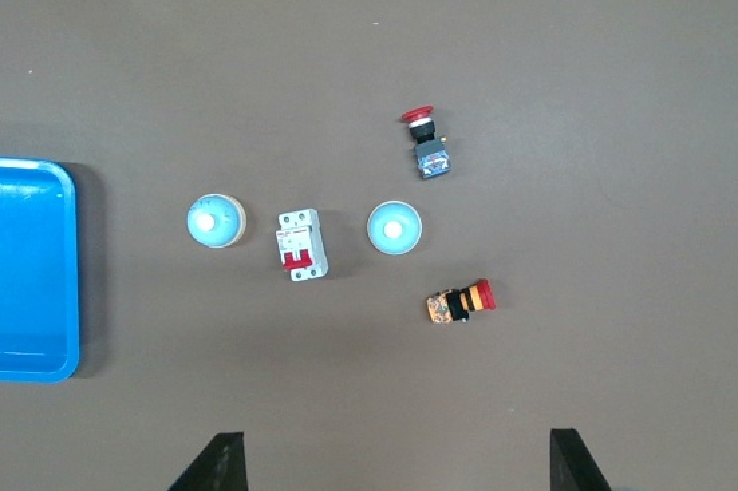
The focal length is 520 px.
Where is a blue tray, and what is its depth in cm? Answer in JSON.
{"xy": [40, 328], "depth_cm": 63.3}
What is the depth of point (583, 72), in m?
0.60
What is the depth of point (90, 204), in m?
0.62
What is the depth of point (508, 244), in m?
0.63
